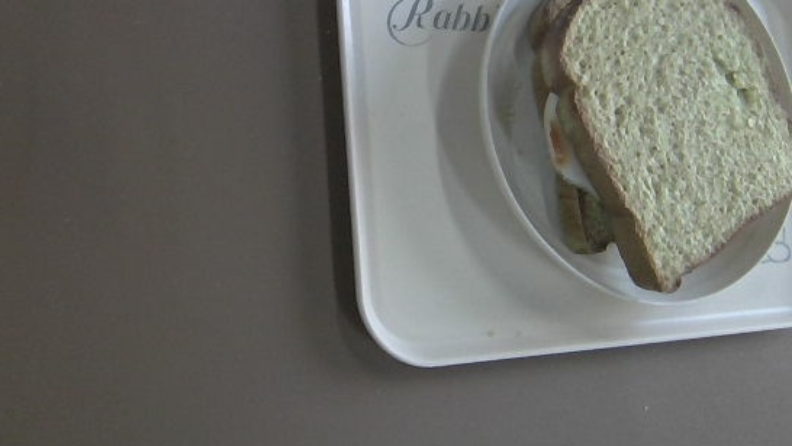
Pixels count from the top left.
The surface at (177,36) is 0 inches above the table.
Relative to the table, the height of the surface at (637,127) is 2 inches.
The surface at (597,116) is 2 inches above the table.
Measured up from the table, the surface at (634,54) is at 2 inches.
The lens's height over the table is 12 inches.
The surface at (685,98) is 2 inches above the table.
